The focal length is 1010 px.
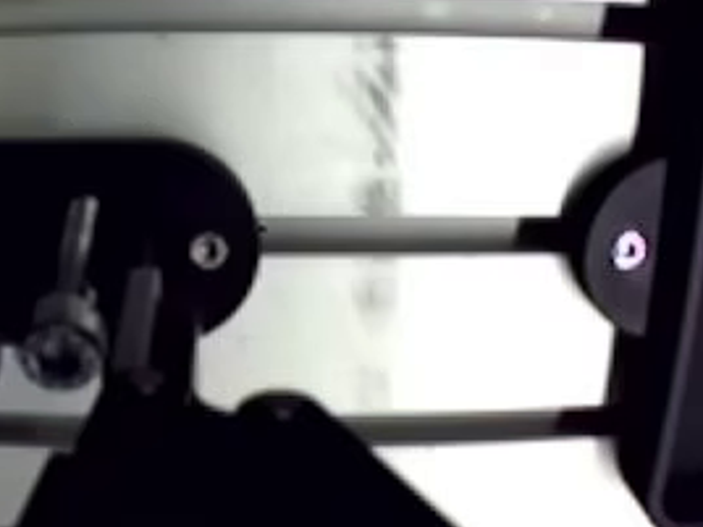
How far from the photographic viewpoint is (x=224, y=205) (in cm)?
21.1

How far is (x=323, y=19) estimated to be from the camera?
0.216m

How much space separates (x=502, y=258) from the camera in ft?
0.766

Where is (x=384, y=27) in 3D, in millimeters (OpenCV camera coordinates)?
(8, -52, 219)

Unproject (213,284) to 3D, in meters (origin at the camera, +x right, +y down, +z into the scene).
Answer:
(-0.030, 0.005, 0.216)

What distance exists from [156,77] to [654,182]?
0.373ft

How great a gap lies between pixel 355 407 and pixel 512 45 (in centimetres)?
9.2

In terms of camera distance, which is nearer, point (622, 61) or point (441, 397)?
point (622, 61)

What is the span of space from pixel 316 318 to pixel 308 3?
0.234 ft

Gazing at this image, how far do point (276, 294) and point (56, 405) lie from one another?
6.0 centimetres

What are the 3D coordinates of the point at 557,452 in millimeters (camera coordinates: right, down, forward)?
(53, 48, 252)

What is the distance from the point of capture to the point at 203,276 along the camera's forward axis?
0.707 feet

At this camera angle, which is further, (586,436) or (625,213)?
(586,436)

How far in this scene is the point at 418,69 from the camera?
21.6 cm

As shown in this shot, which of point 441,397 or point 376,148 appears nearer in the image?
point 376,148

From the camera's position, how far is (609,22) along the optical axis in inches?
8.92

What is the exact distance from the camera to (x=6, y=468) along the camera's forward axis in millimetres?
237

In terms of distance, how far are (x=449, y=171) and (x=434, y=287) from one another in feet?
0.090

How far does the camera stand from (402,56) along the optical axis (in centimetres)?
21.5

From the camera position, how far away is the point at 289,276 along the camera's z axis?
22.8 centimetres
